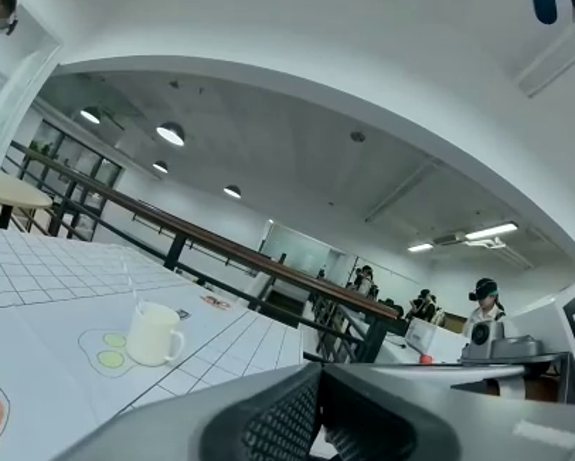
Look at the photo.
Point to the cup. 156,332
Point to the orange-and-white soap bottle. I don't see any orange-and-white soap bottle in this image.
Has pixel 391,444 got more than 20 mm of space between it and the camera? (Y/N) Y
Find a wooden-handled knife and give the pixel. I can't find the wooden-handled knife in this picture.
